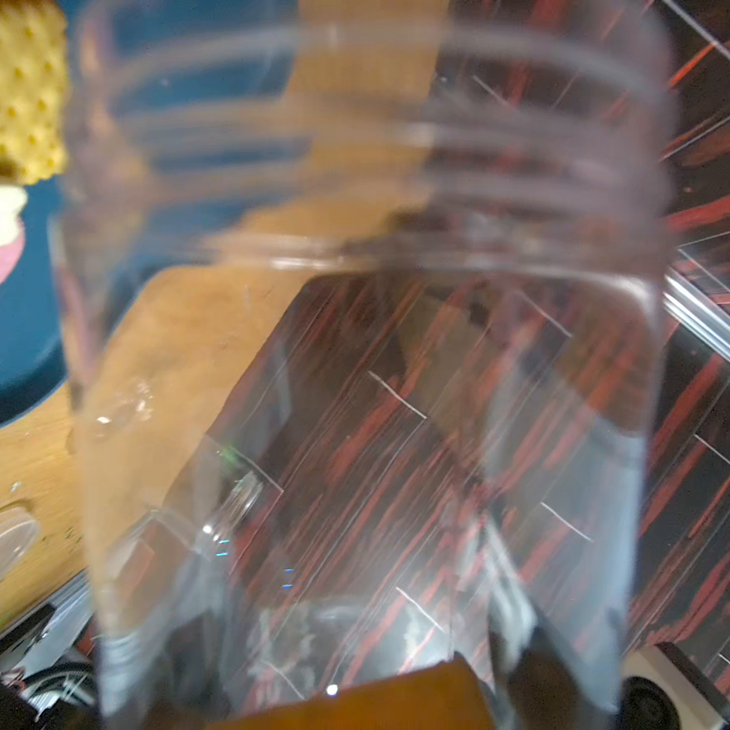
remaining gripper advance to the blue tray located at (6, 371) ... 10 cm.
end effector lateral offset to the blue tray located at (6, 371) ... Left 16 cm.
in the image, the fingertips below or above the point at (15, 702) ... Above.
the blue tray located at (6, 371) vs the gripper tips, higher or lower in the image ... Higher.
